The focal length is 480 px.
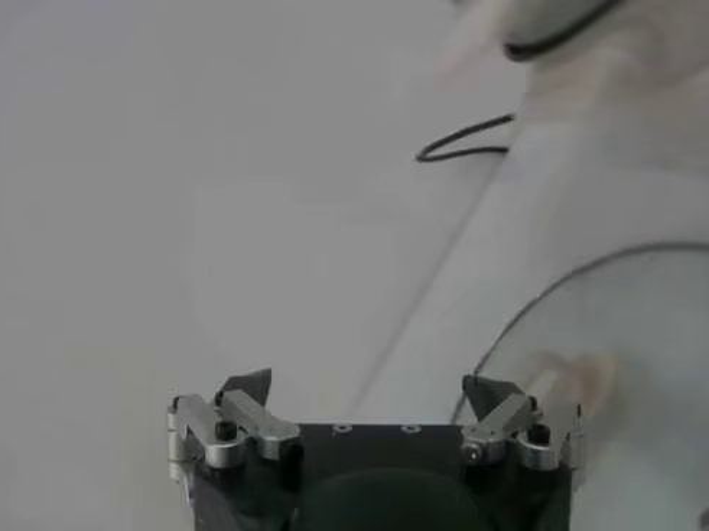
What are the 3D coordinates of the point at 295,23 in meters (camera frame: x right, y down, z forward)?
(-0.068, -0.274, 0.536)

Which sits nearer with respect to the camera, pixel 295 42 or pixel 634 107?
pixel 634 107

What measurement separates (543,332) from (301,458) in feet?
0.88

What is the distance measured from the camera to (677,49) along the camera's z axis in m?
0.22

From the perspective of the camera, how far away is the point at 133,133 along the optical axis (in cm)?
52.3

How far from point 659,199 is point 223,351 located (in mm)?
478

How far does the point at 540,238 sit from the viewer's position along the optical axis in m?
0.44

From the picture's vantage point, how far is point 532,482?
0.467 ft

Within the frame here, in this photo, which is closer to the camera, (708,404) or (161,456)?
(708,404)

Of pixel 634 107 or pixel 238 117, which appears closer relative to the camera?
pixel 634 107

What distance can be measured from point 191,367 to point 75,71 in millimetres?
358

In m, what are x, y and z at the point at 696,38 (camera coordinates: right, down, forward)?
(0.154, -0.102, 0.216)

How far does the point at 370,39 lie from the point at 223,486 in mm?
537

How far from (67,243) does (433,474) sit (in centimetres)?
52.9

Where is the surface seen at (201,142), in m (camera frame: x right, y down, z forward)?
(-0.175, -0.141, 0.538)

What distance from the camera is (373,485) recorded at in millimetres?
134

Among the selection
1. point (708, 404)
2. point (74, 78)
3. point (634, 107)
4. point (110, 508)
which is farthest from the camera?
point (110, 508)

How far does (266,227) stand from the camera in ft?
1.87

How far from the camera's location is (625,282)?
1.044 feet

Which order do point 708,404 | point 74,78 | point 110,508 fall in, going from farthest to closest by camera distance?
point 110,508
point 74,78
point 708,404

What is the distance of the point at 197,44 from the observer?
1.700ft

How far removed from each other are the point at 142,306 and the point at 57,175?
173 mm

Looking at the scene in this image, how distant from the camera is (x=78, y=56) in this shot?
505mm
